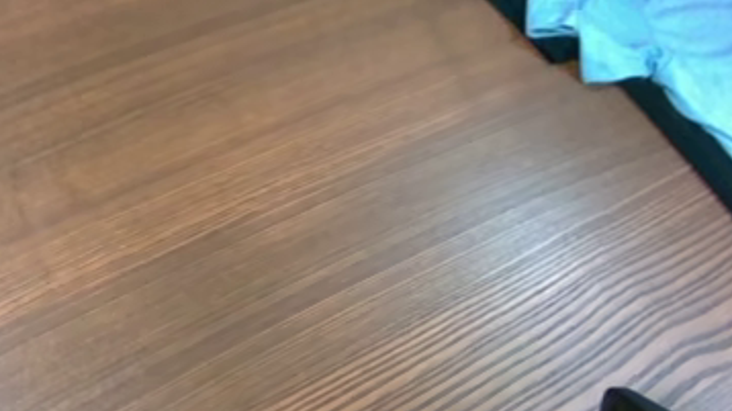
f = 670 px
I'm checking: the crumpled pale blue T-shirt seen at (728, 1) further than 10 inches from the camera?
yes
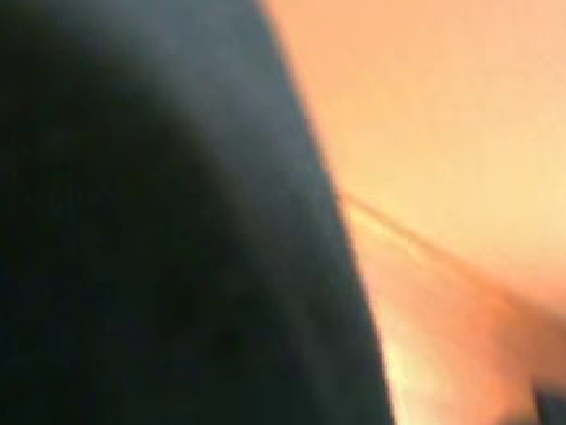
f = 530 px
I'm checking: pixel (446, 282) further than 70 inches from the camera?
no
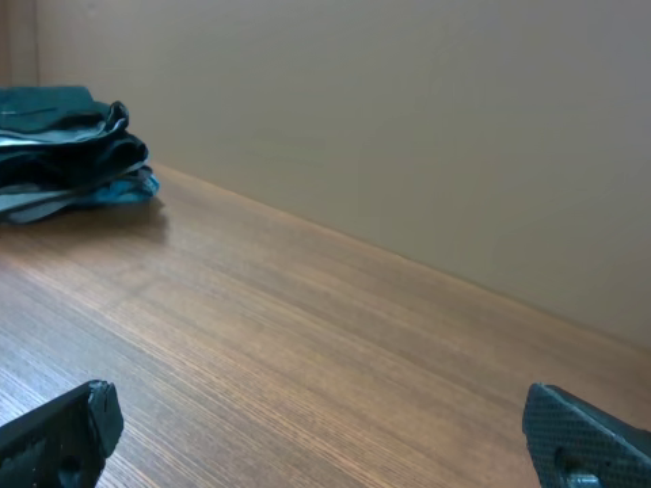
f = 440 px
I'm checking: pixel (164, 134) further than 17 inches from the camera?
yes
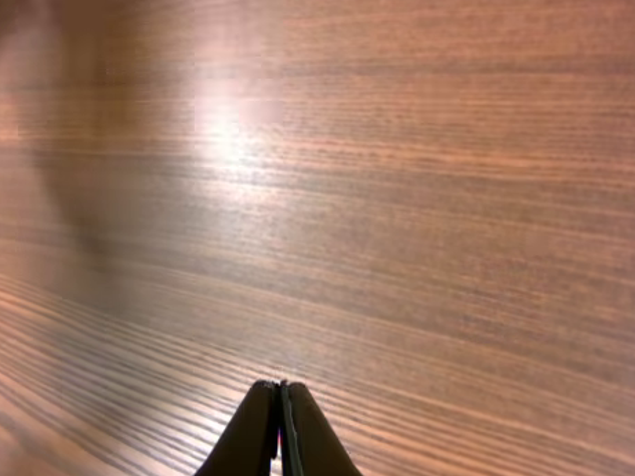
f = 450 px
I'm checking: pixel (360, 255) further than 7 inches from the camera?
yes
